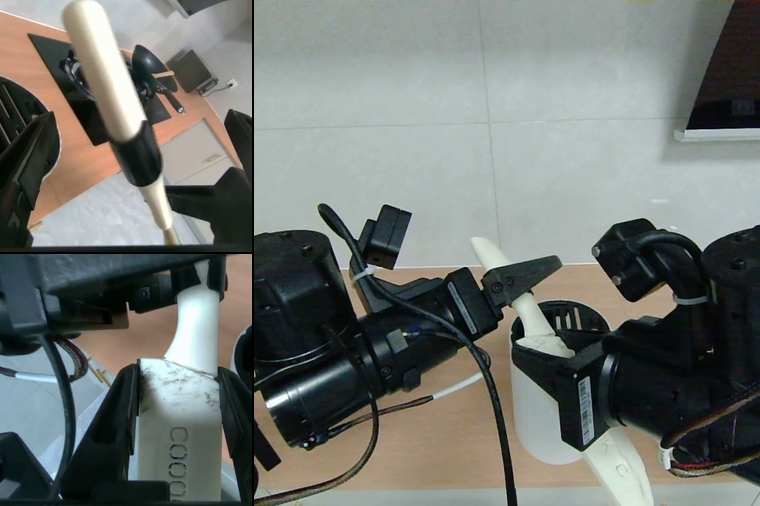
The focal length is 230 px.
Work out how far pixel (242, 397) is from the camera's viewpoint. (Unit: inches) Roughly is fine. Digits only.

4

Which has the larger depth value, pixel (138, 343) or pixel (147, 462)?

pixel (138, 343)

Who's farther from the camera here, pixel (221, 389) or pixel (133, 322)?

pixel (133, 322)

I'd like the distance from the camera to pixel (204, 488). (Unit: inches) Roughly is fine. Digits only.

5

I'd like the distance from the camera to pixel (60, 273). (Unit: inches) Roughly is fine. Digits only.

4

